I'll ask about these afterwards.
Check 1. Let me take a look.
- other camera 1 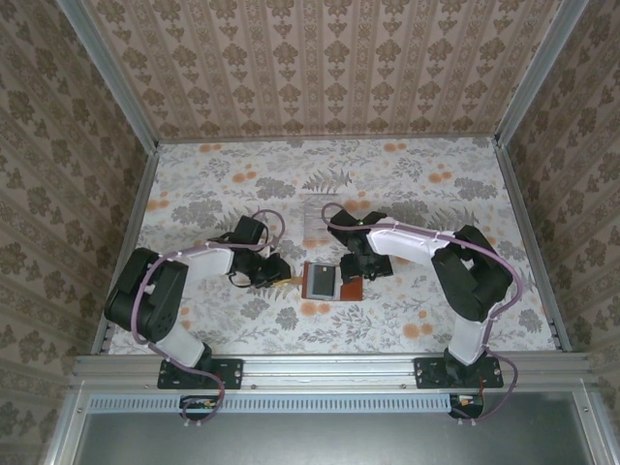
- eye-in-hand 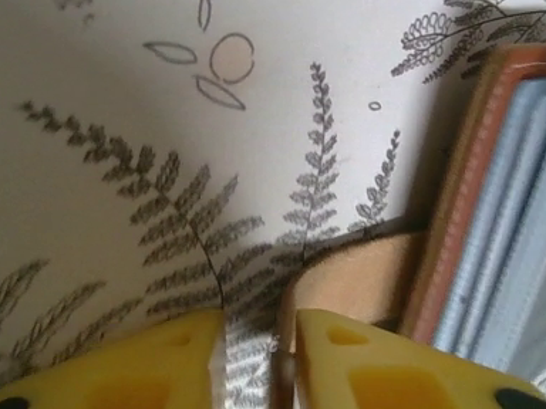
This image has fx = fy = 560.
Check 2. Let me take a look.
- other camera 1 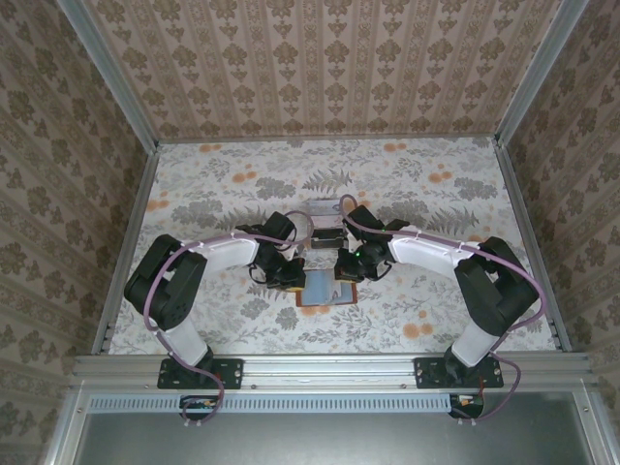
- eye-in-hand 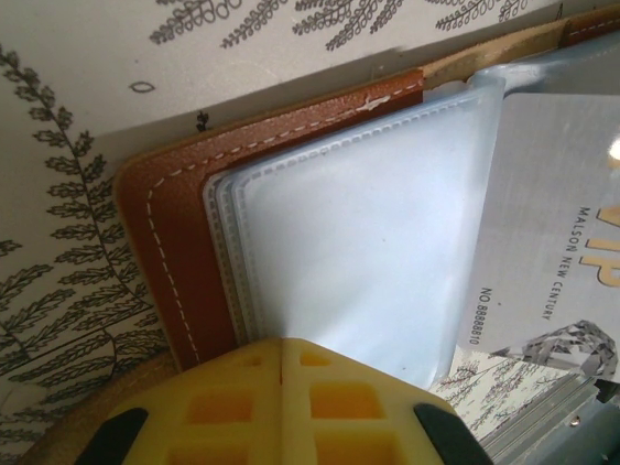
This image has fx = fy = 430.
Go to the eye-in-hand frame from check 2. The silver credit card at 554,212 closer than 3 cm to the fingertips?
No

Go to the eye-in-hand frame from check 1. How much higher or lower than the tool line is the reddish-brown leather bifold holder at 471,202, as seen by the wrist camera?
Up 1.1 cm

